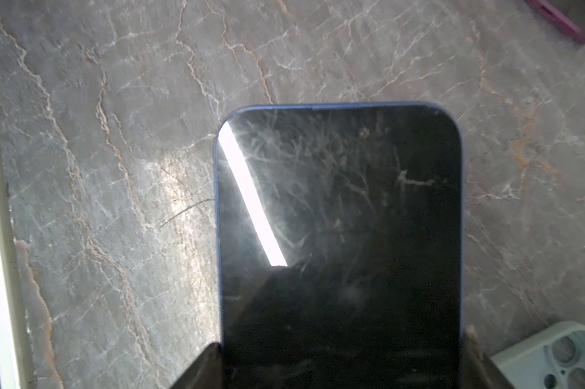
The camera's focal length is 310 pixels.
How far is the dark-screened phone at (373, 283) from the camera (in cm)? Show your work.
Actual span ≈ 7.0 cm
Endpoints: (219, 288), (461, 281)
Span in the image = √((461 − 219)² + (288 − 281)²) = 242 px
Depth = focal length × actual span ÷ span in the image = 310 × 7.0 ÷ 242 = 9.0 cm
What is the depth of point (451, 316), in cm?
8.8
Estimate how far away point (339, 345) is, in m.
0.09
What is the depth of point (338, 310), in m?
0.09
